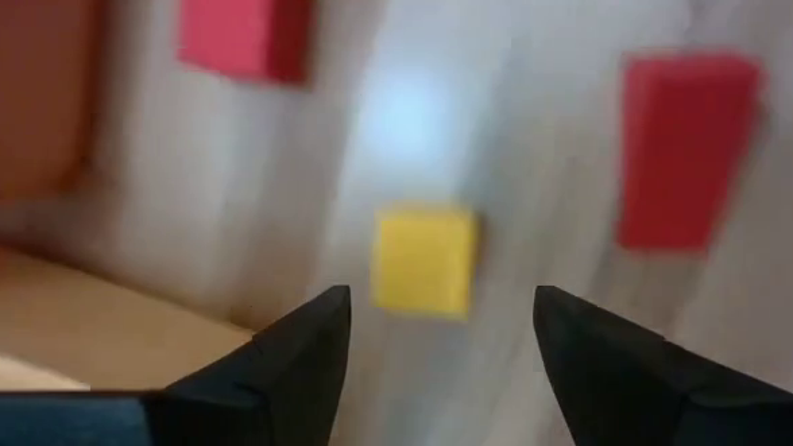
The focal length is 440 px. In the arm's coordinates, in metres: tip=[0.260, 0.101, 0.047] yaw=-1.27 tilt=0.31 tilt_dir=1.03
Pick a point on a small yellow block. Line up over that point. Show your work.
Small yellow block: at (425, 260)
Spot straight below the gripper: (455, 288)
Gap right in the picture ≈ -0.009 m
Gap up in the picture ≈ 0.008 m
Picture right, in the arm's axes = (cos(yaw), sin(yaw)) = (cos(-1.27), sin(-1.27)) = (0.296, -0.955)
Picture up, in the arm's axes = (-sin(yaw), cos(yaw)) = (0.955, 0.296)
Move = gap right * picture right + gap up * picture up = -0.009 * (0.296, -0.955) + 0.008 * (0.955, 0.296) = (0.005, 0.011) m
Goal = tip + move = (0.260, 0.101) + (0.005, 0.011) = (0.265, 0.112) m
Distance to move = sqrt(0.005^2 + 0.011^2) = 0.012 m
Lined up before the move (within 0.02 m)? 0.012 < 0.02, so yes
